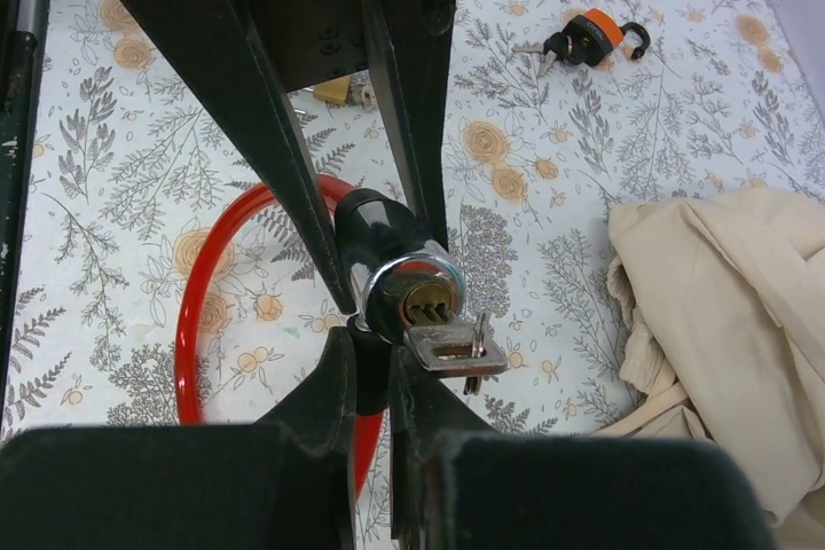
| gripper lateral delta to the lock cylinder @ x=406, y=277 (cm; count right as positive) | 0.7 |
